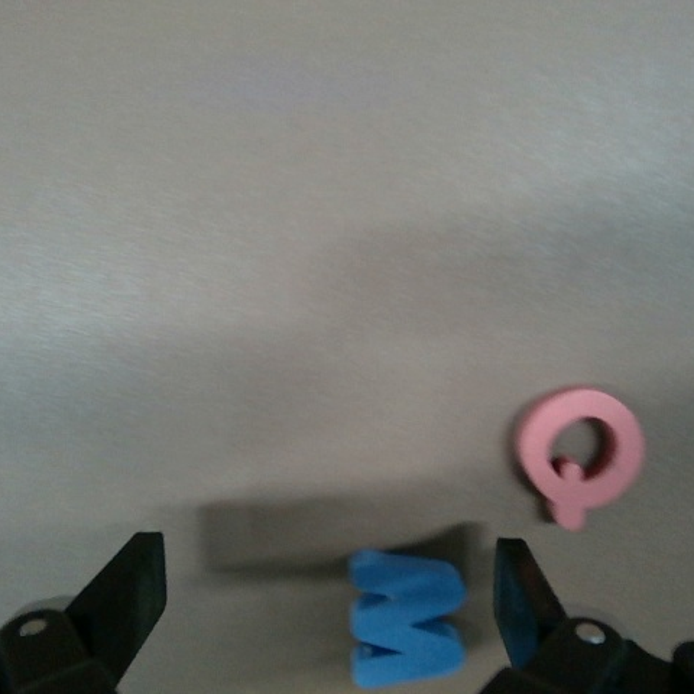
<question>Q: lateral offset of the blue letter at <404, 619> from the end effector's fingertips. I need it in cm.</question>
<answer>2.1 right</answer>
